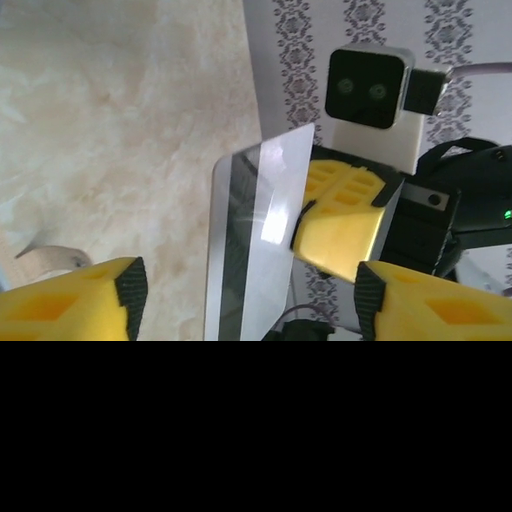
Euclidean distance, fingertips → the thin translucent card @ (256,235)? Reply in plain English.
1.6 centimeters, roughly.

